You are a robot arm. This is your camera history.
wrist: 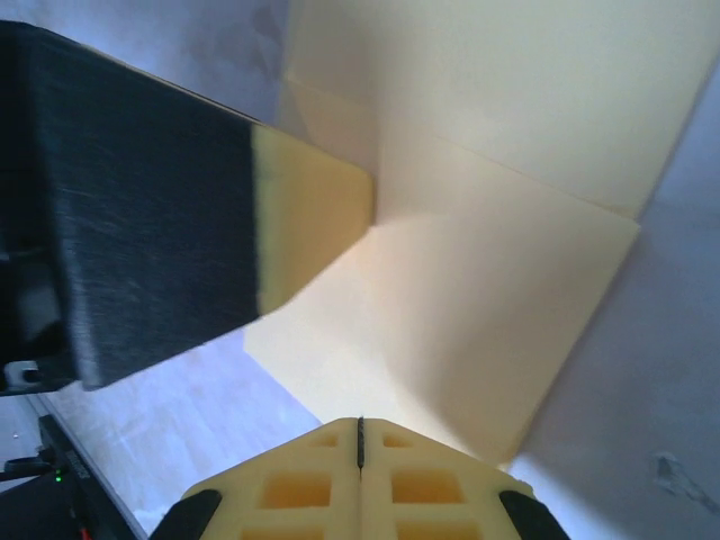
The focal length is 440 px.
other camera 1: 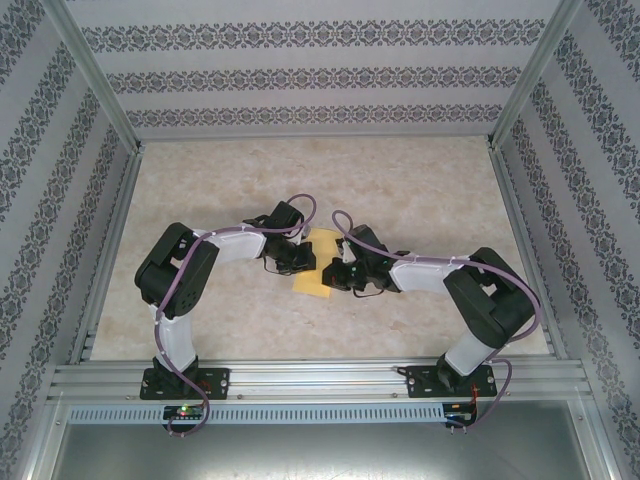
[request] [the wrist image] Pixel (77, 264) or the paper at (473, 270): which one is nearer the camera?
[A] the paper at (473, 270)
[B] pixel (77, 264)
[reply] [B] pixel (77, 264)
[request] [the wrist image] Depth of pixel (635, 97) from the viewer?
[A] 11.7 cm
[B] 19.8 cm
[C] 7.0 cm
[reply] [C] 7.0 cm
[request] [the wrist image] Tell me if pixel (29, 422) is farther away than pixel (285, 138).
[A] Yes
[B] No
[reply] [A] Yes
